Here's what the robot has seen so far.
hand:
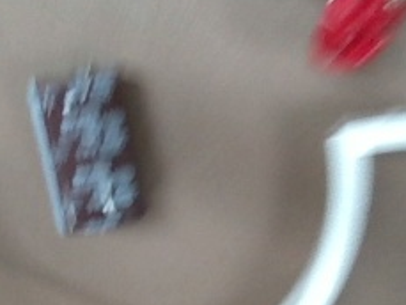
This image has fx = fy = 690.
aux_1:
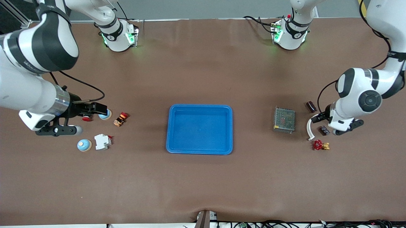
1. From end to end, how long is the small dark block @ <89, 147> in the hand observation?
4.7 cm
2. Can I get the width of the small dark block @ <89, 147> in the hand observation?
2.7 cm
